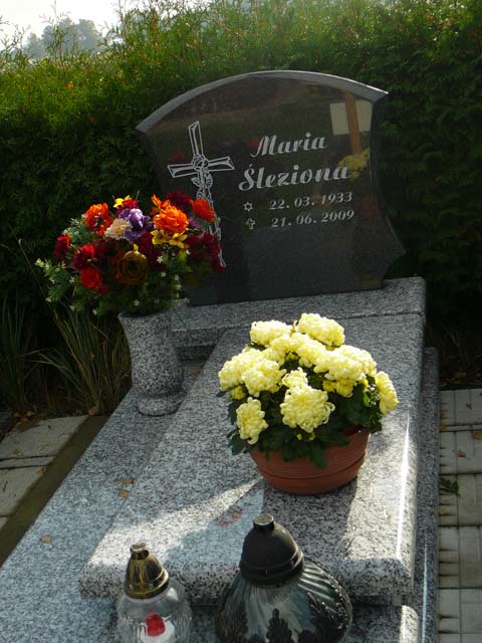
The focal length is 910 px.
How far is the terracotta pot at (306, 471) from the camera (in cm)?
194.4
